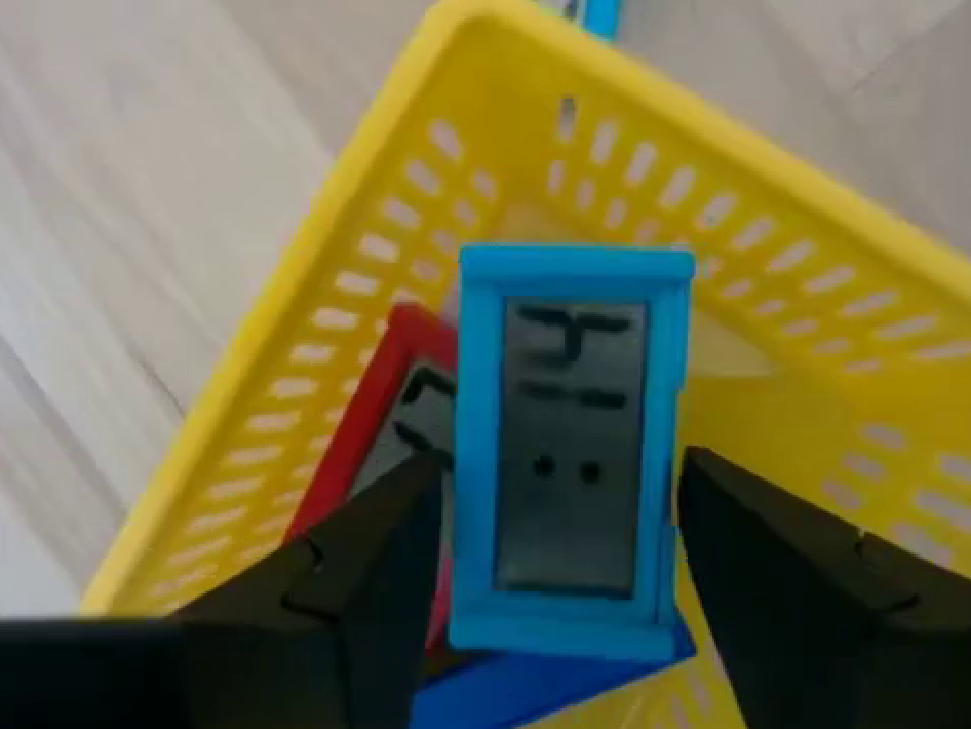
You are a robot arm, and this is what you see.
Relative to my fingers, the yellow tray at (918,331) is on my right.
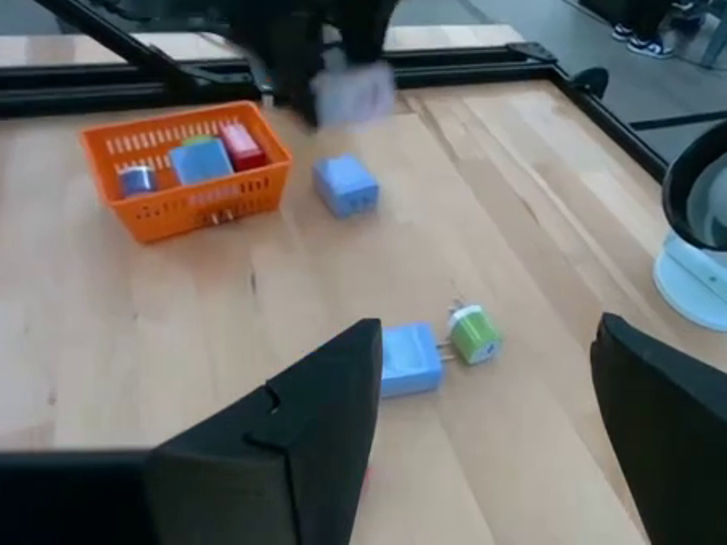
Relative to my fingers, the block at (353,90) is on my left.
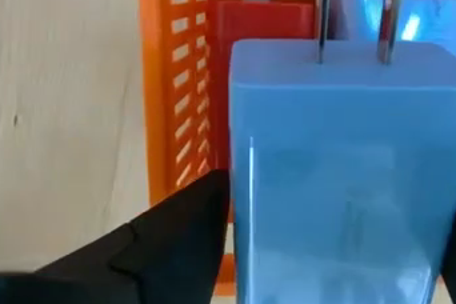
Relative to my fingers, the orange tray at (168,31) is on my left.
